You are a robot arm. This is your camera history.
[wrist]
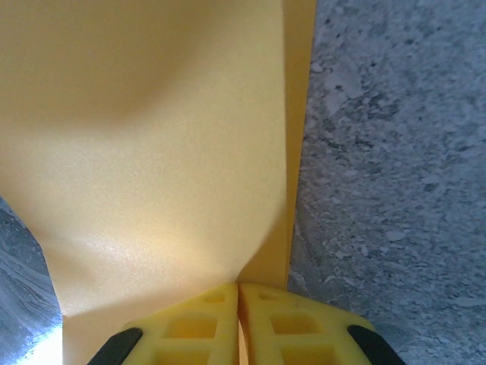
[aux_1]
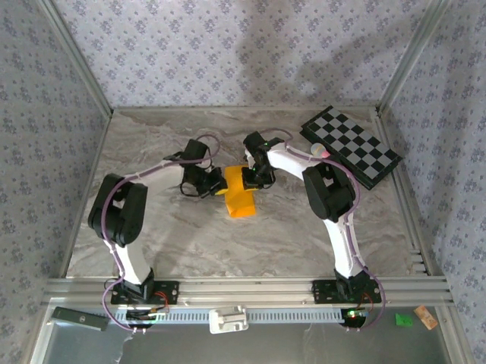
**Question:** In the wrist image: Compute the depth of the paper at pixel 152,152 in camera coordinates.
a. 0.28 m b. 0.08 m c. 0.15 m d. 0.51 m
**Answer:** b.

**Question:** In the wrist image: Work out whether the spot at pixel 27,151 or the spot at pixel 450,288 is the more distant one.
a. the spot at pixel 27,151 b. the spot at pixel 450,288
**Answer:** a.

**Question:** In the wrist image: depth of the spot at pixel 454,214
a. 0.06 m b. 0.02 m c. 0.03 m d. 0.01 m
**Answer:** a.

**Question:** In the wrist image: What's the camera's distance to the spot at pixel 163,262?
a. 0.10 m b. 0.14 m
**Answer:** a.

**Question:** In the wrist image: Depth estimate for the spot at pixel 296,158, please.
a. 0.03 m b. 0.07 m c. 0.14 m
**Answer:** b.

